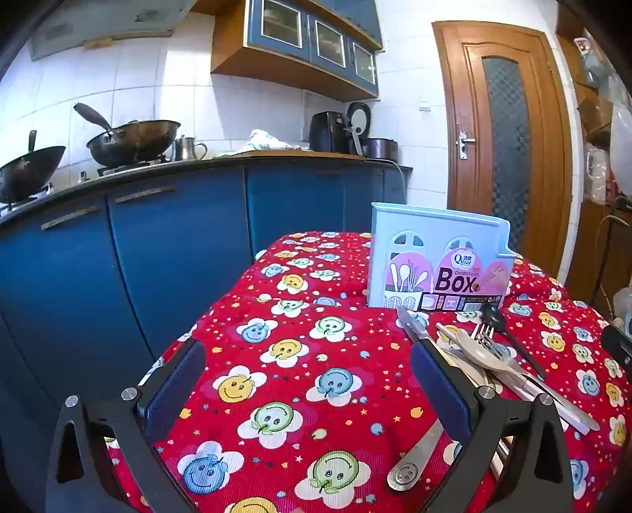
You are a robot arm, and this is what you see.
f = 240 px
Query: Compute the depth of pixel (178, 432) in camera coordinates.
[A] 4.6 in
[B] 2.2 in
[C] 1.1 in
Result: [A]
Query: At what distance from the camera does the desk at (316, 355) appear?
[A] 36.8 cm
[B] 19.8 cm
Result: [B]
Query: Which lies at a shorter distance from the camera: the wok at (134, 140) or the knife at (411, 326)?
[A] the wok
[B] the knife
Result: [B]
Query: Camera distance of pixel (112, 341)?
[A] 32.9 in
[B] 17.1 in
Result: [B]
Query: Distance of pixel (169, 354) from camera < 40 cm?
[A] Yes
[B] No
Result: [A]
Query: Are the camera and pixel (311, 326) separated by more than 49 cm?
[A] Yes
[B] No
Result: [B]
